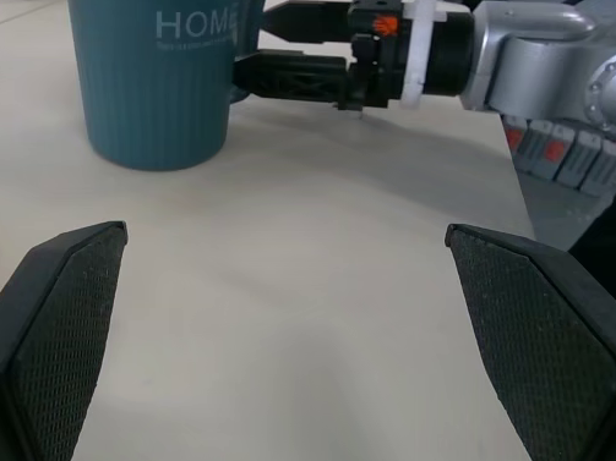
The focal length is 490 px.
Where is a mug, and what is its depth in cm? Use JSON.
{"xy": [159, 50], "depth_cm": 19.9}
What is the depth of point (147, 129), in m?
0.222
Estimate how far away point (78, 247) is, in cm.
8.0
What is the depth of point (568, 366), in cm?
6.5
